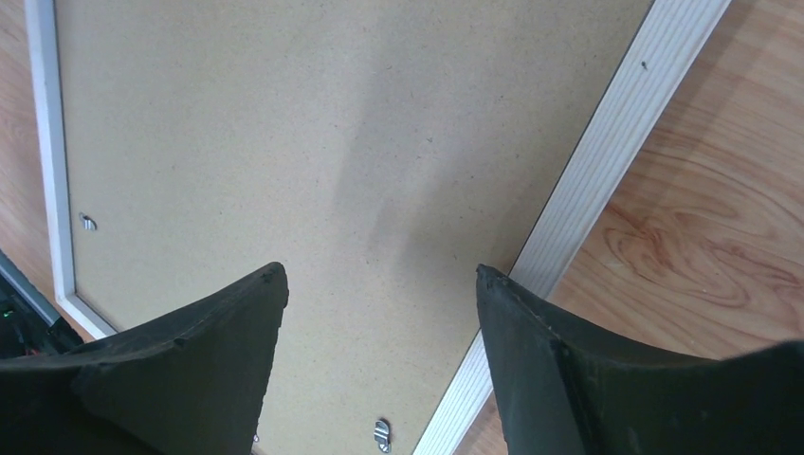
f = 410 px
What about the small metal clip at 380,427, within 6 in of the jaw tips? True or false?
True.
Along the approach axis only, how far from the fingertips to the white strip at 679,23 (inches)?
1.0 in.
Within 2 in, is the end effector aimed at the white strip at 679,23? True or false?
False.
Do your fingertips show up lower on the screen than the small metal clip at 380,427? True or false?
False.
